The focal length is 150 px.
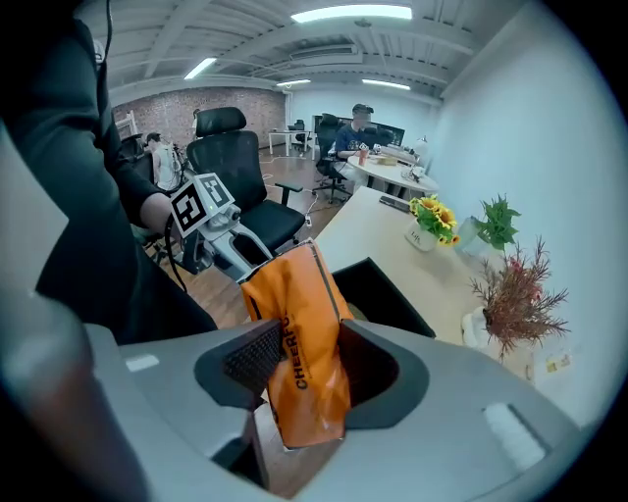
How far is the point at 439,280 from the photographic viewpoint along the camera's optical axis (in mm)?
389

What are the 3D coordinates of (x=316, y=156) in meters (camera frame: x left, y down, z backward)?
(-0.089, -2.912, -4.203)

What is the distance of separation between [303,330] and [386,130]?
5688 millimetres

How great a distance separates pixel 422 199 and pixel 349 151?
1.59 meters

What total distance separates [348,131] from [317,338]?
7.200 feet

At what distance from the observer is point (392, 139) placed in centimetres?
372.9

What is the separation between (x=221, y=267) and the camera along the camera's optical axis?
8.08 inches

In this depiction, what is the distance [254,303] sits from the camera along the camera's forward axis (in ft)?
0.40

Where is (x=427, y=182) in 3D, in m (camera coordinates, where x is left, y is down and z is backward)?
(-1.149, -0.664, -1.198)

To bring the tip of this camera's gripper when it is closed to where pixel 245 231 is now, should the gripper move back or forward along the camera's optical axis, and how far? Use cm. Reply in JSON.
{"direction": "forward", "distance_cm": 15.6}

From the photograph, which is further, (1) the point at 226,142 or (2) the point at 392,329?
(1) the point at 226,142

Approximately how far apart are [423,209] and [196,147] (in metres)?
1.21

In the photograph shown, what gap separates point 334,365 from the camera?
0.300ft

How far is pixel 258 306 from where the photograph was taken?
0.12 meters

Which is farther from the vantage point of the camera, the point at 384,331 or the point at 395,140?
the point at 395,140

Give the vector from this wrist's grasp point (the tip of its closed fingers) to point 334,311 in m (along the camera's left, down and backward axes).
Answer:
(-0.023, -0.004, -0.001)

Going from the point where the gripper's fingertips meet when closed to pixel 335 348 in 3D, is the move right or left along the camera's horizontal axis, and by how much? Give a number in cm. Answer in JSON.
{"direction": "right", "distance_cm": 2.3}

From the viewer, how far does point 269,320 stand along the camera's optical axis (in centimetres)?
10.4

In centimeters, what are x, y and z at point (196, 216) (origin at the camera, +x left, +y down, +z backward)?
(15.7, -4.3, -16.5)

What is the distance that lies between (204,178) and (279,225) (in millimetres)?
825

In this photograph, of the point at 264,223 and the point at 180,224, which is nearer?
the point at 180,224

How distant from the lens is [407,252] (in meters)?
0.47

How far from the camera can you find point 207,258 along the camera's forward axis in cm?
21.1

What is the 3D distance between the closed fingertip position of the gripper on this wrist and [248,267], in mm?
140

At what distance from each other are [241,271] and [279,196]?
236.7 cm

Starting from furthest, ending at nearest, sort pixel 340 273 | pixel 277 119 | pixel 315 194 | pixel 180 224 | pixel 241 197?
1. pixel 277 119
2. pixel 315 194
3. pixel 241 197
4. pixel 340 273
5. pixel 180 224

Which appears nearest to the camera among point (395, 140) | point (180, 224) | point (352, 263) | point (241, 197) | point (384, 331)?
point (384, 331)
